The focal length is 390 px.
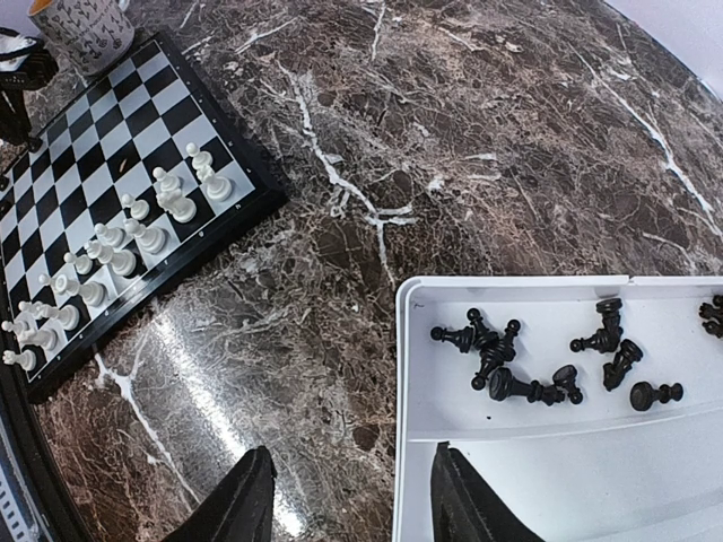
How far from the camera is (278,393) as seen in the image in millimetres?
229

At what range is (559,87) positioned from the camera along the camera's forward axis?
26.5 centimetres

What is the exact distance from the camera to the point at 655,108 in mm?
249

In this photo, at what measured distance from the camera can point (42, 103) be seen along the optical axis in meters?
0.366

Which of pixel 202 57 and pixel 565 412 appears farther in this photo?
pixel 202 57

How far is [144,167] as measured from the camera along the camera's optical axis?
0.274m

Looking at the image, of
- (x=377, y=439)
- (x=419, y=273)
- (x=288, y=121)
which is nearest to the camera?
(x=377, y=439)

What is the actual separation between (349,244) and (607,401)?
7.68 inches

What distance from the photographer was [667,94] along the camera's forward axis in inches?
9.91

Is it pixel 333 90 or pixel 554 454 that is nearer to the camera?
pixel 554 454

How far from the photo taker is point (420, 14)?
30.6 centimetres

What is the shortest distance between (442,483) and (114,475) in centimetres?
26.1

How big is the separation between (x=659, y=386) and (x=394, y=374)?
0.179m

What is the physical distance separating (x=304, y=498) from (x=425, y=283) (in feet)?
0.489

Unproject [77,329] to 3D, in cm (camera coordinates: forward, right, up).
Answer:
(24.3, -20.9, -4.4)

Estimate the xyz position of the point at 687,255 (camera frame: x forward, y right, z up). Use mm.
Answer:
(214, 252, 12)

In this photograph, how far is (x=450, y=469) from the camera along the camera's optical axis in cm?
8.3

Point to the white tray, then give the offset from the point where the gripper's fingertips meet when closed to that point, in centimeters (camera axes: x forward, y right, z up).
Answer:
(508, 288), offset (9.8, 8.2, 4.3)
